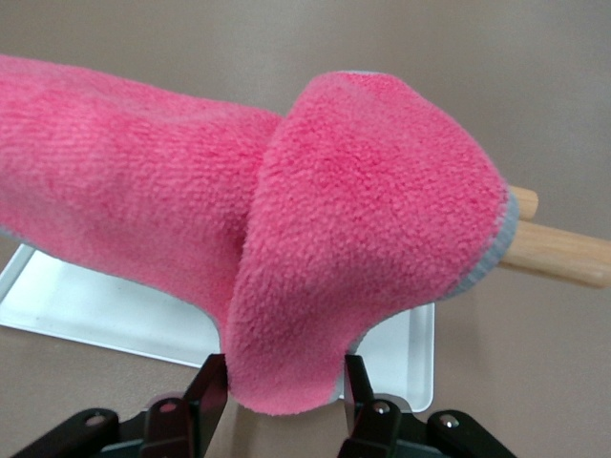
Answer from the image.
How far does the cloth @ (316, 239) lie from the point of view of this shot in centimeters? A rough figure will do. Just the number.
10
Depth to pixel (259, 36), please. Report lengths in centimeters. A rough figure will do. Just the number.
34
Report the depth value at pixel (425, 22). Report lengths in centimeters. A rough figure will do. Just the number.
39
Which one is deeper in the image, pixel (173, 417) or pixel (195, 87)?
pixel (195, 87)
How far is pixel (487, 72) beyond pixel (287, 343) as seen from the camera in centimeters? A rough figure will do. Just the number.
24
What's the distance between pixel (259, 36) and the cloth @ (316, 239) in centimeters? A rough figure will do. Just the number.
31
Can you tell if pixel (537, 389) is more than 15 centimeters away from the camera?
yep
